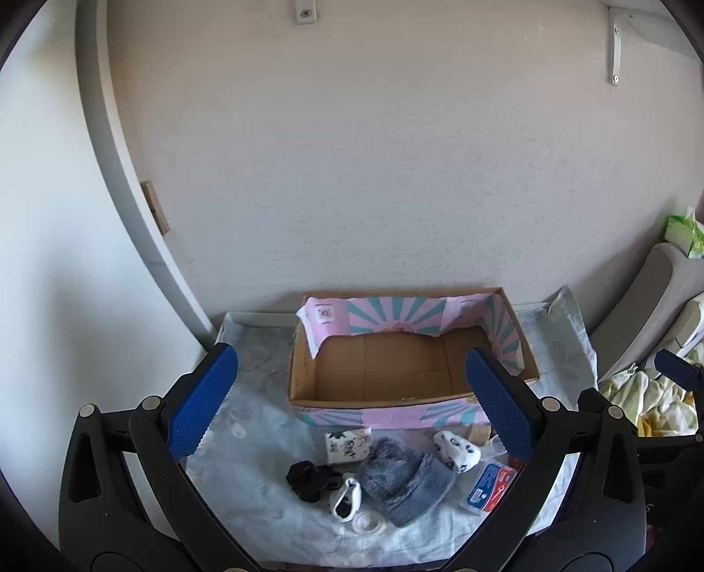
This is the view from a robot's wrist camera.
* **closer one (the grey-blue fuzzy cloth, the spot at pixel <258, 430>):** the grey-blue fuzzy cloth
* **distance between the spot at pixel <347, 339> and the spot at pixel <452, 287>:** 20 cm
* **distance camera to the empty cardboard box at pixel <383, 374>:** 40 cm
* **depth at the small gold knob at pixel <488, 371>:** small gold knob not visible
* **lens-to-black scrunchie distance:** 27 cm
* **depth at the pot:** not in this picture
